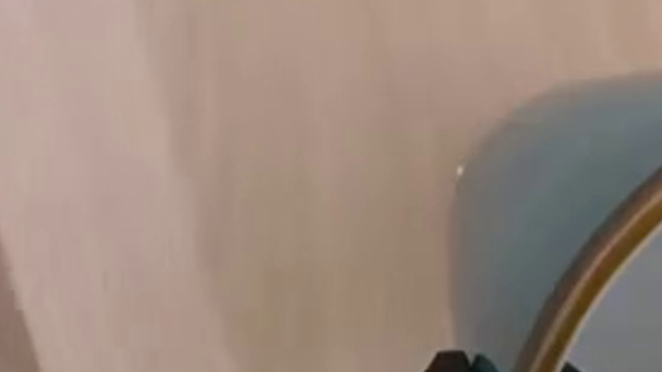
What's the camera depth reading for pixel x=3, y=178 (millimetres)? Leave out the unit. 206
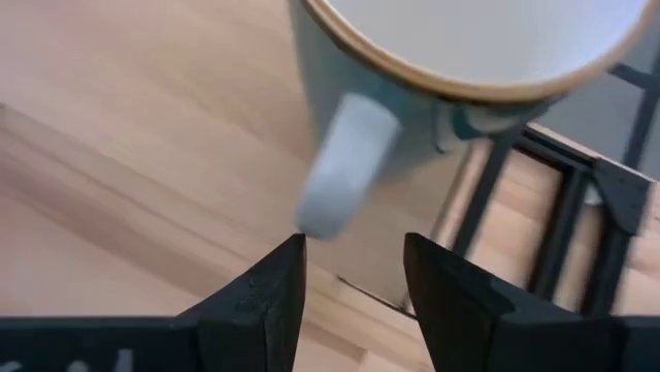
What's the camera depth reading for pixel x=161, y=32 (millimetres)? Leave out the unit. 199
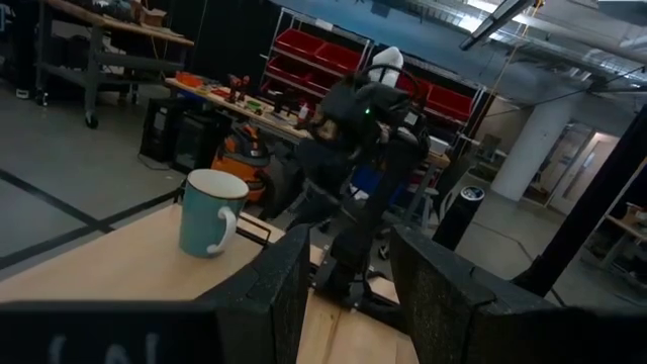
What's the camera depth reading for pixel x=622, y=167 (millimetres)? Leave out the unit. 558
